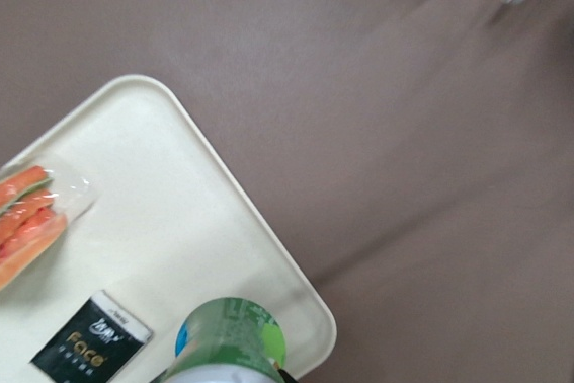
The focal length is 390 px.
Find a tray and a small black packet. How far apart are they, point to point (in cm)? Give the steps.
Tray: at (172, 237), depth ≈ 30.5 cm
Small black packet: at (102, 336), depth ≈ 29.0 cm
Difference across the image ≈ 8.9 cm
Depth difference = 30.5 − 29.0 = 1.5 cm
Straight-line distance = √(difference across the image² + depth difference²) = √(8.9² + 1.5²) = 9.0 cm
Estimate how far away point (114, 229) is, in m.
0.30
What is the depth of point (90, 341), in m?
0.29
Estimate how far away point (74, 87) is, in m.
0.28
